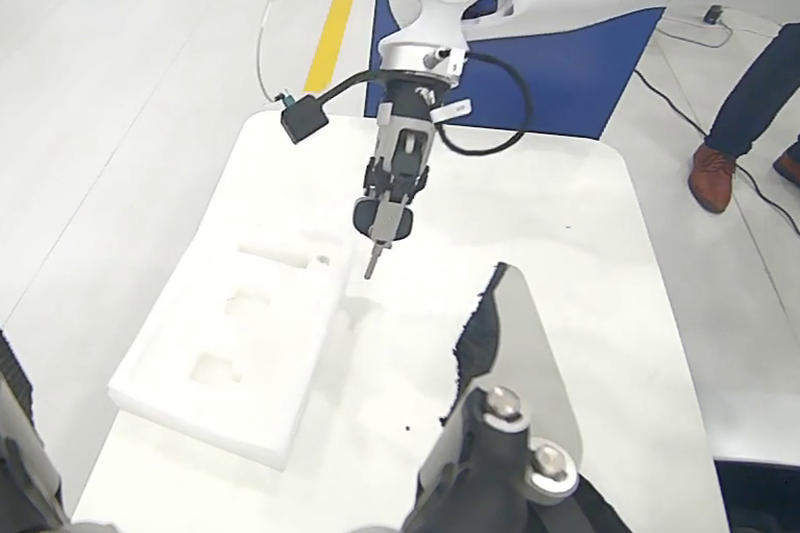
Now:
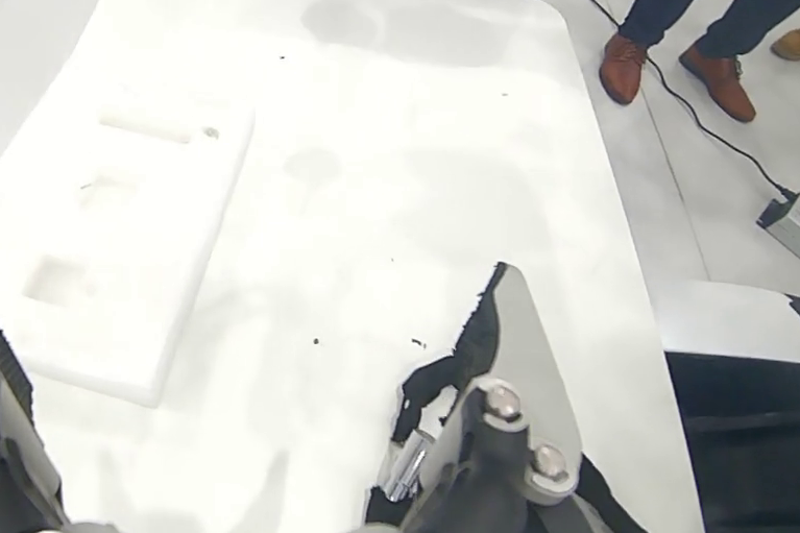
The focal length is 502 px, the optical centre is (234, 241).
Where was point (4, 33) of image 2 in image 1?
[133, 152]
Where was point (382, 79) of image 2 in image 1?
[460, 214]
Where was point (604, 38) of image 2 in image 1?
[692, 148]
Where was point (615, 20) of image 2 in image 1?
[702, 130]
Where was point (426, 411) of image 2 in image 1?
hidden
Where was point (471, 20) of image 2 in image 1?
[538, 162]
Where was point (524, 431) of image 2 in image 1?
on the gripper
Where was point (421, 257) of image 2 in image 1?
hidden
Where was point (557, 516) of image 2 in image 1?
on the gripper
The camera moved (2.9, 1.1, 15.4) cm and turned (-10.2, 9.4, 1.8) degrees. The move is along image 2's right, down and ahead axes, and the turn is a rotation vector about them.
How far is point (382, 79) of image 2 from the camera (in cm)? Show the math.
In image 1: (460, 214)
Lens distortion: small
Corrected for the turn = (460, 214) rotated by (10.2, -9.4, -1.8) degrees = (369, 121)
Parallax in y = 121 - 79 = 42 px
Pixels from centre = 121 - 241 = -120 px
Depth = (focal length * move down - pixels from centre * move ahead) / parallax = (502 * 1.1 - (-120) * 15.4) / 42 = (552.2 - (-1848)) / 42 = 2400.2 / 42 = 57.1 cm
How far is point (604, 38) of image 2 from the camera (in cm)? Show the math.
In image 1: (692, 148)
Lens distortion: too large to triangulate
Depth by eye ~ 160.5 cm
